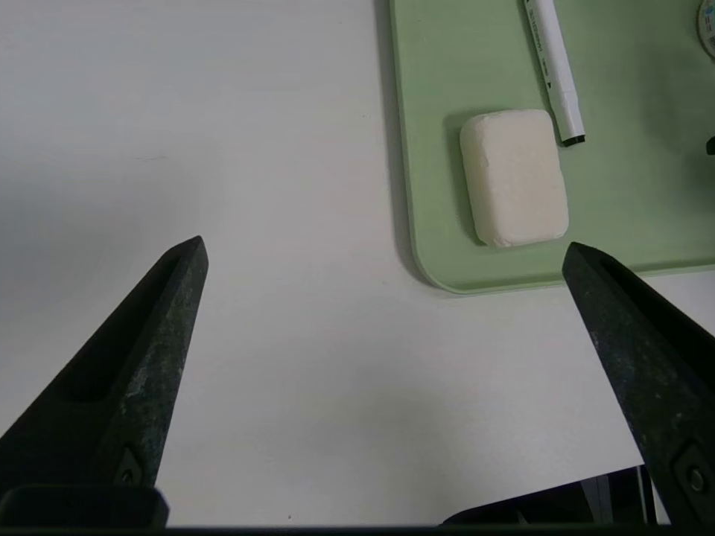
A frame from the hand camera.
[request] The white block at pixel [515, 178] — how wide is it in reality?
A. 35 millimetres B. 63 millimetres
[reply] B.
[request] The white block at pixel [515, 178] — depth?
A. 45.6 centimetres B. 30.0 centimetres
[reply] B.
